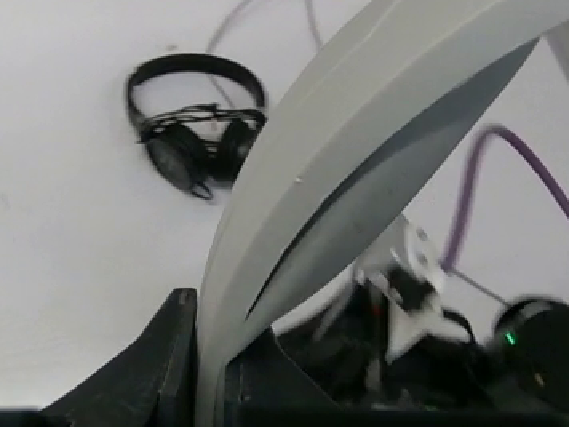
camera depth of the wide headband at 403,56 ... 82 millimetres.
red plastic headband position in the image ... Can't see any red plastic headband.
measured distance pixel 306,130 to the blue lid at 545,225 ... No blue lid visible.
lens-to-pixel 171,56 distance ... 718 millimetres.
